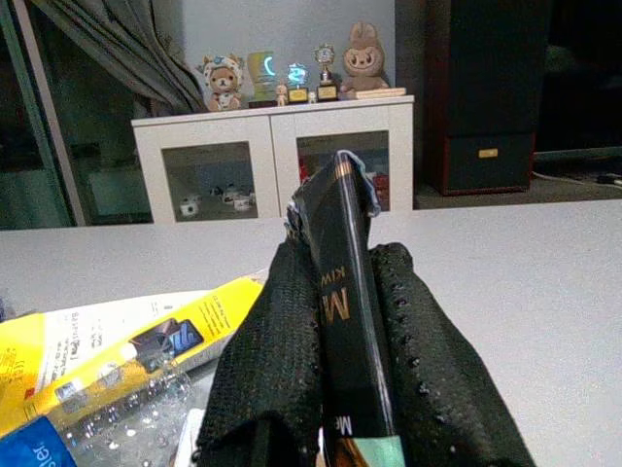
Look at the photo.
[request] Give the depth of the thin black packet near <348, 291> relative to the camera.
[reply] 7 cm
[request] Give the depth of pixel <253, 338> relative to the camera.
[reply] 6 cm
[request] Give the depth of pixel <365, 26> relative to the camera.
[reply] 124 cm
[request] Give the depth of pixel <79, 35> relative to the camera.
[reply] 127 cm
